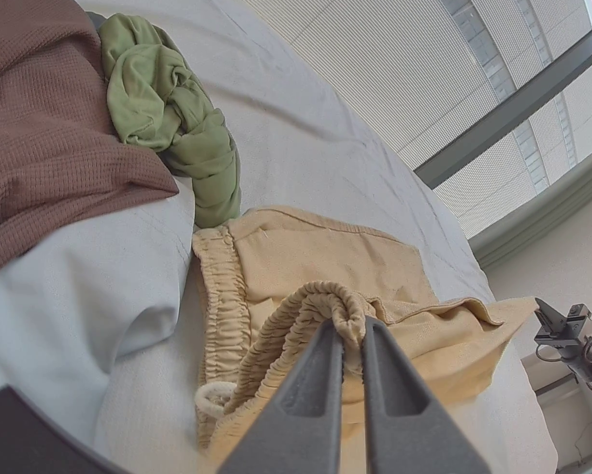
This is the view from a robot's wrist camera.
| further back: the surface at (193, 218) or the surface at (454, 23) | The surface at (454, 23) |
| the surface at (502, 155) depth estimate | 113 centimeters |
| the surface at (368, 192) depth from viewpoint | 52 centimeters |
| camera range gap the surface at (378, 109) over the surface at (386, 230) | 63 centimeters |
